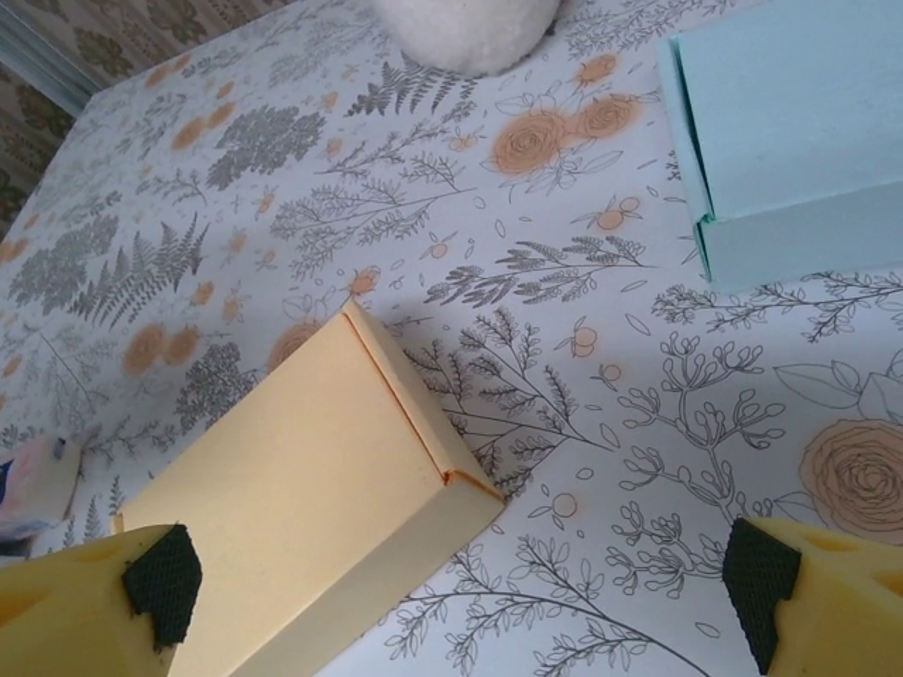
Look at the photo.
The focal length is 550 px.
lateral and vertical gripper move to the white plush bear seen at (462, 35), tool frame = 0.004 m to the right / 0.095 m up
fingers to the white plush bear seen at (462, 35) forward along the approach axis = 0.270 m
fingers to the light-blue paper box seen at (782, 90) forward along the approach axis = 0.141 m
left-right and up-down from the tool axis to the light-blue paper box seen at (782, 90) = 0.115 m to the right / 0.069 m up
